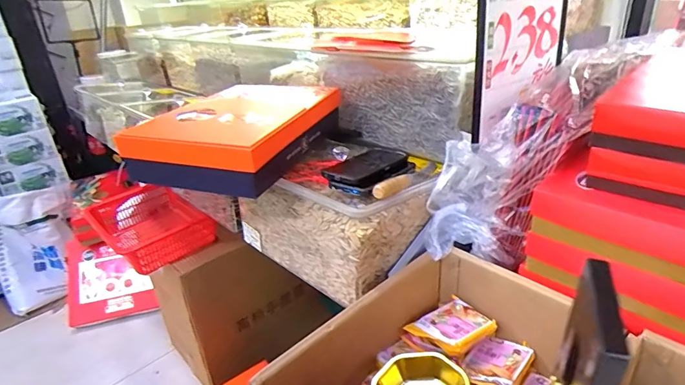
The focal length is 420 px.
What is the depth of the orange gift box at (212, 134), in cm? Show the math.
Opposite edges: (113, 135), (326, 135)
Physical size ≈ 40.8 cm
Apparent size = 326 − 113 = 213 px
Distance = focal length × physical size / apparent size = 420 × 40.8 / 213 = 80.5 cm
